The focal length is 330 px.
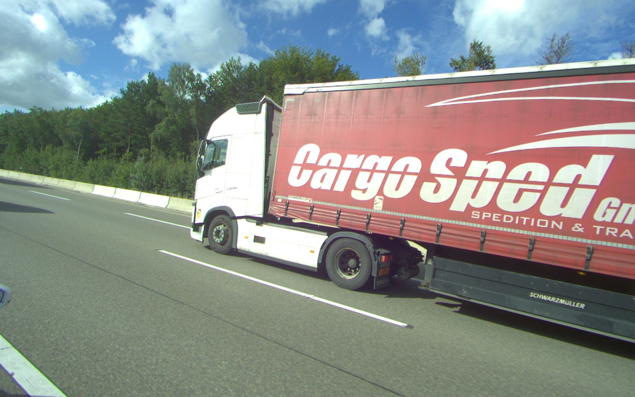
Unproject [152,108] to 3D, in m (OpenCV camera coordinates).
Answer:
(-28.87, -16.54, 56.62)

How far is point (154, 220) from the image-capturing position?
1441cm

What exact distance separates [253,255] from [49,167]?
82.1 meters

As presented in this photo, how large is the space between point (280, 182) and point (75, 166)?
75134 millimetres

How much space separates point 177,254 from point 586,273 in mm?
7740

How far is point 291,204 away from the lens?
7849 mm

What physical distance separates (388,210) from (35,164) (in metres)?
99.5

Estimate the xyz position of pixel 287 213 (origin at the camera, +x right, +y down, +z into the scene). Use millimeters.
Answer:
(-696, 125, 7308)

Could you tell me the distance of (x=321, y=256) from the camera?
22.2 ft

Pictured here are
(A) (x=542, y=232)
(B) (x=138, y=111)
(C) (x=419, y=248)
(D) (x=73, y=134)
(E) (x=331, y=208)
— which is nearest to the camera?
(A) (x=542, y=232)

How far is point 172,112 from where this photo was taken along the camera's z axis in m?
58.5

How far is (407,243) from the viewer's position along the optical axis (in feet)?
24.3

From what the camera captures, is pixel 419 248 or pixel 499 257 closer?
pixel 499 257

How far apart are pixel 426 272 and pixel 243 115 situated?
225 inches

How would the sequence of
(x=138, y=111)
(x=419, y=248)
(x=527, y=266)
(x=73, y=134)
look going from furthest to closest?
(x=73, y=134), (x=138, y=111), (x=419, y=248), (x=527, y=266)

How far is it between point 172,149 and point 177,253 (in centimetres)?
5652

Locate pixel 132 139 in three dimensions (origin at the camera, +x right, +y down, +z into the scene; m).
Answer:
(-33.94, -11.85, 59.40)

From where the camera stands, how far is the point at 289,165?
736 cm

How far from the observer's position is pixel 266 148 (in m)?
7.78

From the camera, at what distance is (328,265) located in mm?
6666

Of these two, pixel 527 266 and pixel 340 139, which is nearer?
pixel 527 266

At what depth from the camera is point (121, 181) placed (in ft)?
172
